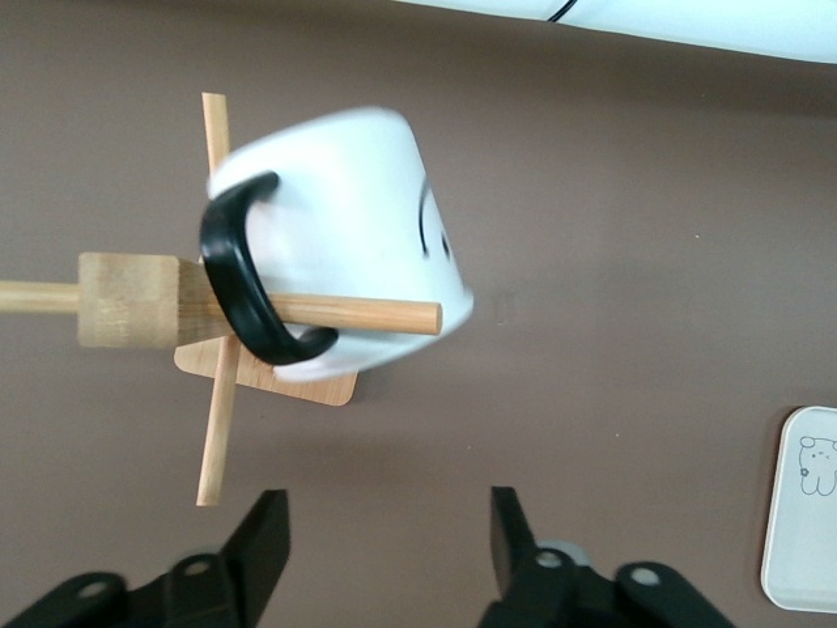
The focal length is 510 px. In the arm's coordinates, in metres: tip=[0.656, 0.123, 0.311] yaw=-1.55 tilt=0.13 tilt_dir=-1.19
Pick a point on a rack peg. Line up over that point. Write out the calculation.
Rack peg: at (353, 315)
Where the gripper would land: (371, 372)
Offset right in the picture ≈ -0.011 m
Offset up in the picture ≈ 0.064 m
Picture right, in the arm's axes = (cos(yaw), sin(yaw)) = (cos(-1.55), sin(-1.55)) = (0.021, -1.000)
Picture up, in the arm's axes = (-sin(yaw), cos(yaw)) = (1.000, 0.021)
Move = offset right × picture right + offset up × picture up = -0.011 × (0.021, -1.000) + 0.064 × (1.000, 0.021) = (0.064, 0.012) m
Goal = tip + move = (0.656, 0.123) + (0.064, 0.012) = (0.720, 0.135) m
Distance to move = √(0.064² + 0.012²) = 0.065 m
Lined up before the move (within 0.02 m)? 0.065 ≥ 0.02, so no
